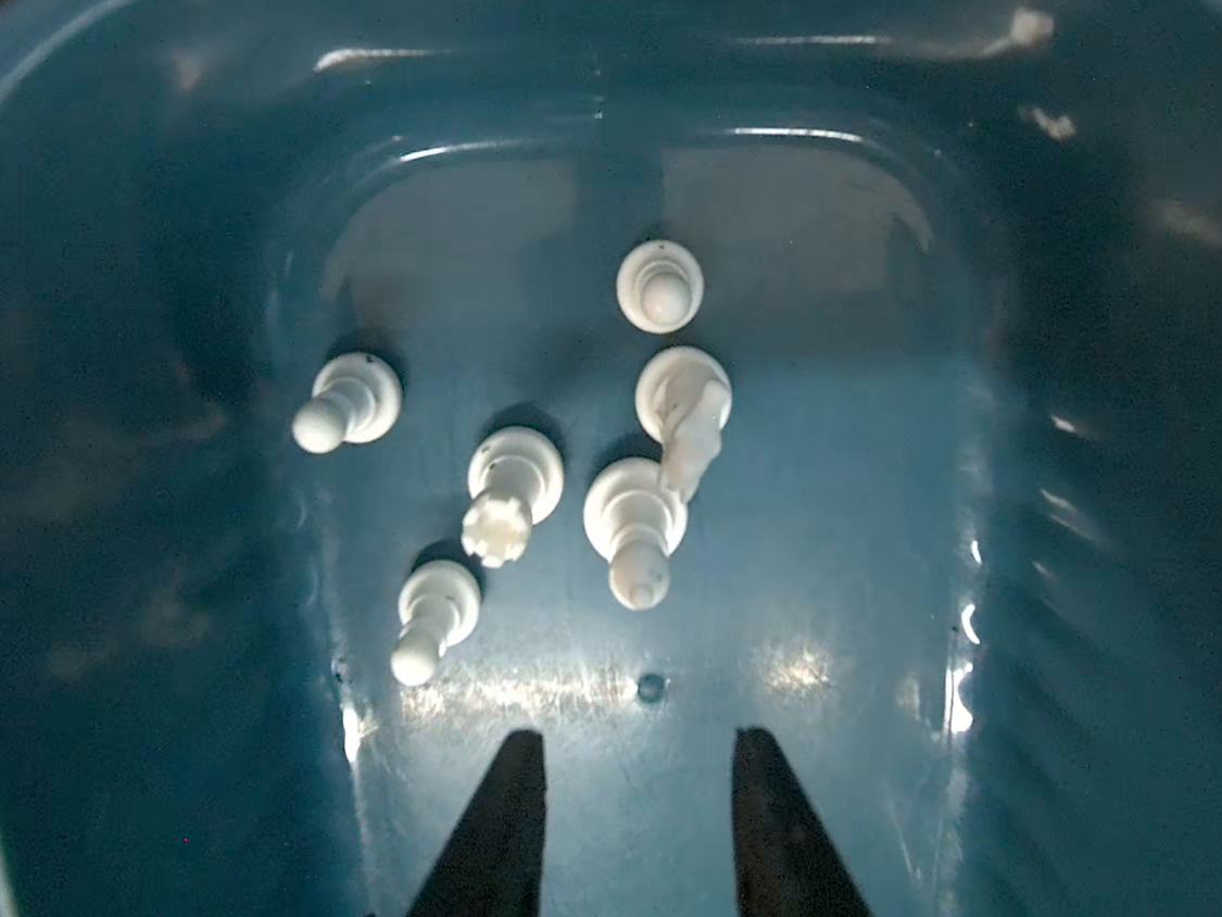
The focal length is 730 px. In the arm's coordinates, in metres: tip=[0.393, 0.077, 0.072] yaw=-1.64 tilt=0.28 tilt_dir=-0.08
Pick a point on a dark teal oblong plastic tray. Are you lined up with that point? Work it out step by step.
Dark teal oblong plastic tray: pixel (997, 603)
Going straight down, the gripper lands at: (628, 567)
Gap right in the picture ≈ 0.075 m
Gap up in the picture ≈ -0.007 m
Picture right, in the arm's axes = (cos(yaw), sin(yaw)) = (cos(-1.64), sin(-1.64)) = (-0.069, -0.998)
Picture up, in the arm's axes = (-sin(yaw), cos(yaw)) = (0.998, -0.069)
Move = gap right × picture right + gap up × picture up = 0.075 × (-0.069, -0.998) + (-0.007) × (0.998, -0.069) = (-0.012, -0.074) m
Goal = tip + move = (0.393, 0.077) + (-0.012, -0.074) = (0.381, 0.003) m
Distance to move = √((-0.012)² + (-0.074)²) = 0.075 m
Lined up (within 0.02 m)? 0.075 ≥ 0.02, so no
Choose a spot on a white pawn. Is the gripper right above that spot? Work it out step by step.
White pawn: pixel (352, 409)
Going straight down, the gripper lands at: (628, 567)
Gap right in the picture ≈ -0.047 m
Gap up in the picture ≈ 0.035 m
Picture right, in the arm's axes = (cos(yaw), sin(yaw)) = (cos(-1.64), sin(-1.64)) = (-0.069, -0.998)
Picture up, in the arm's axes = (-sin(yaw), cos(yaw)) = (0.998, -0.069)
Move = gap right × picture right + gap up × picture up = -0.047 × (-0.069, -0.998) + 0.035 × (0.998, -0.069) = (0.038, 0.044) m
Goal = tip + move = (0.393, 0.077) + (0.038, 0.044) = (0.431, 0.121) m
Distance to move = √(0.038² + 0.044²) = 0.058 m
Lined up (within 0.02 m)? 0.058 ≥ 0.02, so no
